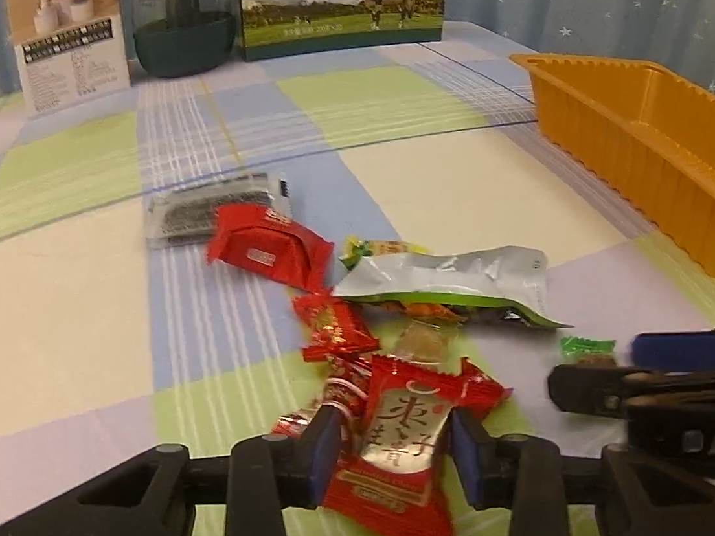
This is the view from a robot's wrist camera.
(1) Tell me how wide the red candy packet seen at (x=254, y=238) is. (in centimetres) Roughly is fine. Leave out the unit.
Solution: 3
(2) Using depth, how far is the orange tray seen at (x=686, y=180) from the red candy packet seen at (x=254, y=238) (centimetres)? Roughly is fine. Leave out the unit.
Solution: 25
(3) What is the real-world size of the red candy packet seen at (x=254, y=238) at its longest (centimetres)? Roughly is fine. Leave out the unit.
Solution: 6
